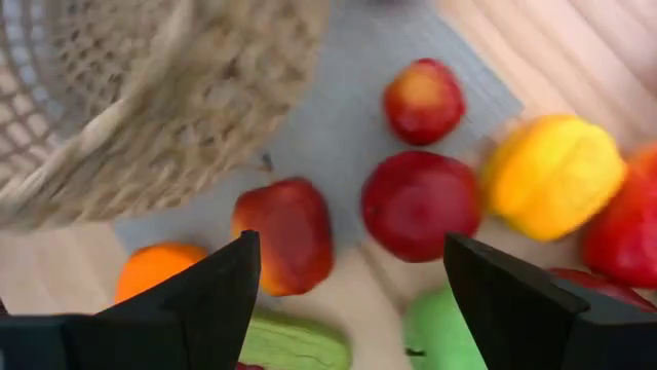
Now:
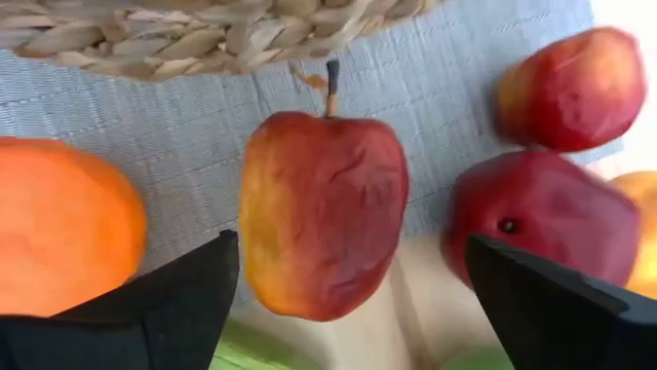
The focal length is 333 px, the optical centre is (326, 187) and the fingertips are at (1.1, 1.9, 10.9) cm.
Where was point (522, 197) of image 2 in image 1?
[379, 191]
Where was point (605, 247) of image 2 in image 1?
[429, 207]
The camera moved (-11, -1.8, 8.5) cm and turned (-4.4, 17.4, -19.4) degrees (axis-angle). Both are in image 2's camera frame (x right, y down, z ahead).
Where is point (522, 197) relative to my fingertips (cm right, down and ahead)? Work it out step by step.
In image 1: (379, 191)
Lens distortion: small
With the camera's turn undone = (379, 191) rotated by (4.4, -17.4, 19.4) degrees = (279, 166)
Disparity in x = 279 - 522 = -243 px
Pixels from centre = 279 - 326 = -47 px
Depth = (focal length * move right - pixels from centre * move ahead) / disparity = (333 * (-11) - (-47) * 8.5) / (-243) = (-3663 - (-399.5)) / (-243) = -3263.5 / (-243) = 13.4 cm
Right of the camera = (x - centre x) * depth / focal length = (522 - 326) * 13.4 / 333 = 7.9 cm
Down from the camera = (y - centre y) * depth / focal length = (197 - 187) * 13.4 / 333 = 0.4 cm
Offset = (right, down, depth) - fingertips = (7.9, 0.4, 13.4) - (1.1, 1.9, 10.9) = (6.8, -1.5, 2.5) cm
If I closed now, would that point be between the fingertips? no
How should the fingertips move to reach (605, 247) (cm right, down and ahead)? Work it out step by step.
In image 1: (429, 207)
Lens distortion: small
With the camera's turn undone = (429, 207) rotated by (4.4, -17.4, 19.4) degrees = (319, 196)
Disparity in x = 319 - 605 = -286 px
Pixels from centre = 319 - 326 = -7 px
Depth = (focal length * move right - pixels from centre * move ahead) / disparity = (333 * (-11) - (-7) * 8.5) / (-286) = (-3663 - (-59.5)) / (-286) = -3603.5 / (-286) = 12.6 cm
Right of the camera = (x - centre x) * depth / focal length = (605 - 326) * 12.6 / 333 = 10.6 cm
Down from the camera = (y - centre y) * depth / focal length = (247 - 187) * 12.6 / 333 = 2.3 cm
Offset = (right, down, depth) - fingertips = (10.6, 2.3, 12.6) - (1.1, 1.9, 10.9) = (9.5, 0.4, 1.7) cm
If I closed now, would that point be between the fingertips? no
